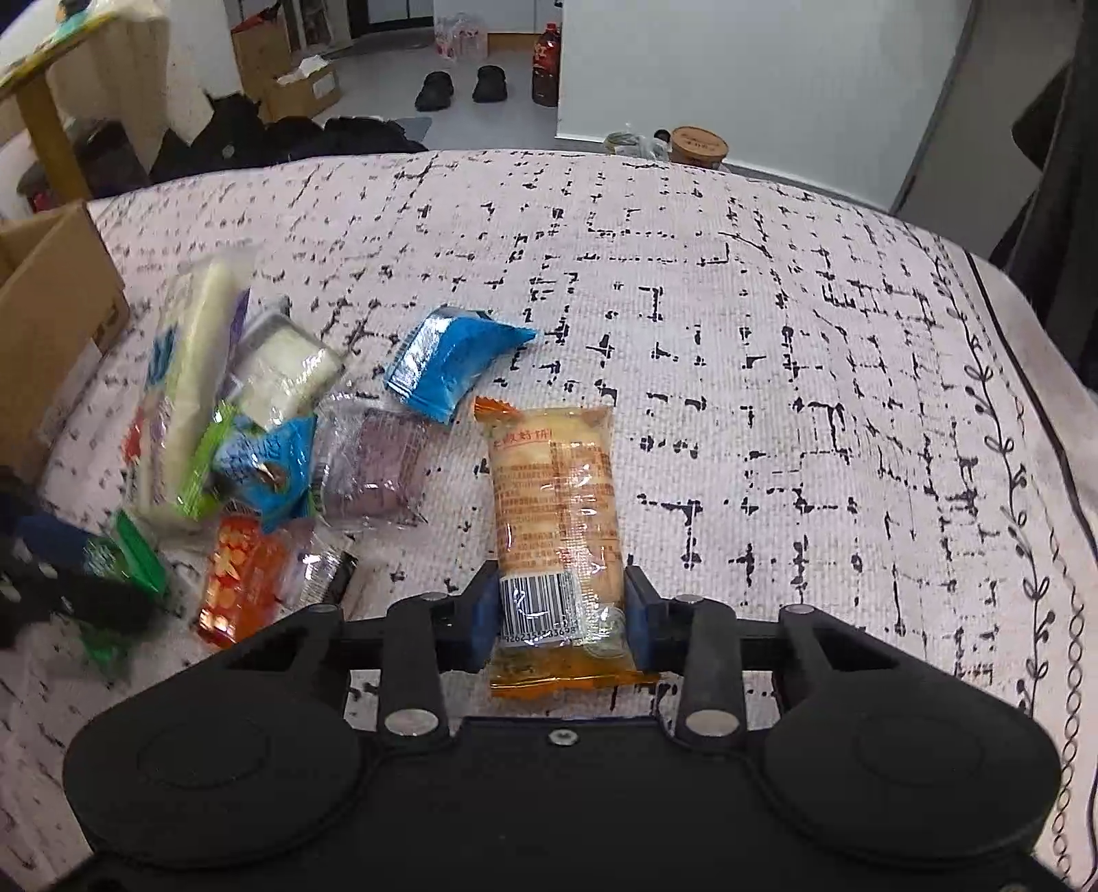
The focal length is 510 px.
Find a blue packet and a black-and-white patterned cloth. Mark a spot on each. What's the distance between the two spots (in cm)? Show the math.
Blue packet: pixel (440, 360), depth ≈ 18.7 cm
Black-and-white patterned cloth: pixel (829, 431), depth ≈ 19.1 cm
Gap across the image ≈ 15.8 cm
Depth gap = 19.1 - 18.7 = 0.4 cm
Total distance = √(gap across the image² + depth gap²) = √(15.8² + 0.4²) = 15.8 cm
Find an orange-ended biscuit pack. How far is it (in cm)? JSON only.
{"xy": [562, 583], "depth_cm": 13.0}
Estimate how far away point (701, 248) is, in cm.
25.3
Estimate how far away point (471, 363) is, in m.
0.198
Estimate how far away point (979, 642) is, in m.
0.142
